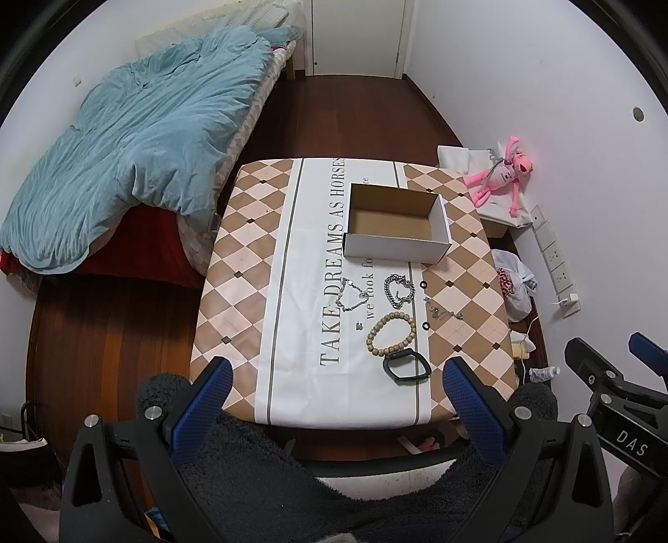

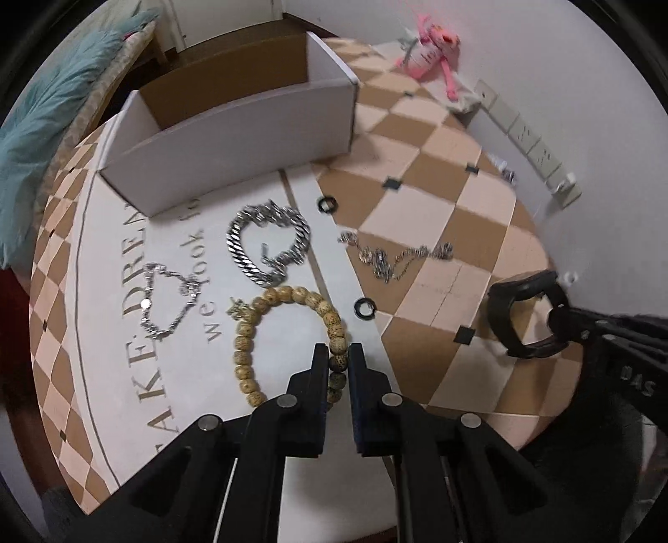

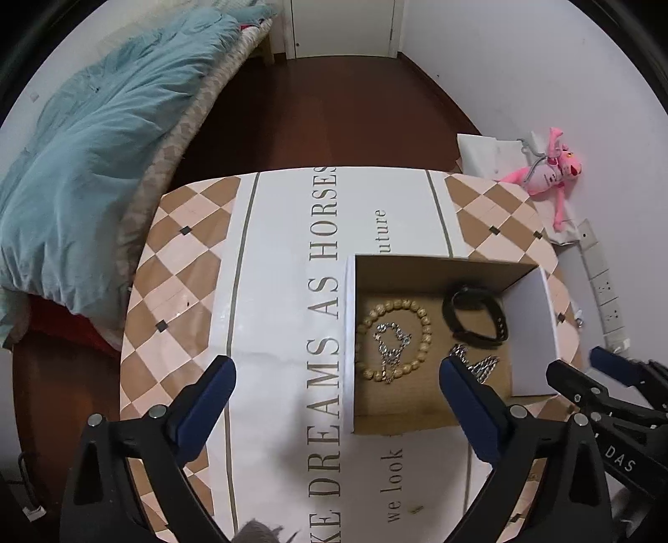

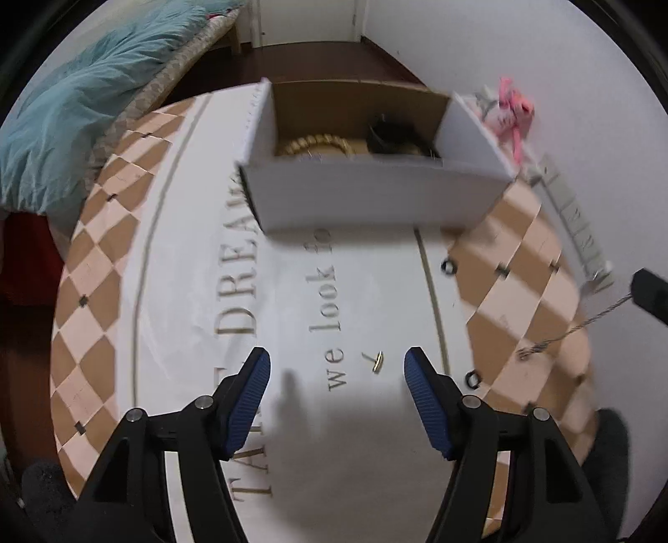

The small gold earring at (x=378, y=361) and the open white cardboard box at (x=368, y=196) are 0.104 metres apart.
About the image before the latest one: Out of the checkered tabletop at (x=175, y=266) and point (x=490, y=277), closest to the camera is point (x=490, y=277).
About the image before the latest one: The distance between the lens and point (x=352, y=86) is 1.220 metres.
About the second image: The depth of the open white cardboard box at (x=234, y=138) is 0.136 metres.
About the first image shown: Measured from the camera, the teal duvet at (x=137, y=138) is 0.383 metres away.
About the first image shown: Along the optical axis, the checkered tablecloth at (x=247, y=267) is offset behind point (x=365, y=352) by 0.058 metres.
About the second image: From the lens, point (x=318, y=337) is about 0.146 metres away.
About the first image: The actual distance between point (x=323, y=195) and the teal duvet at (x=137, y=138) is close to 0.471 metres.
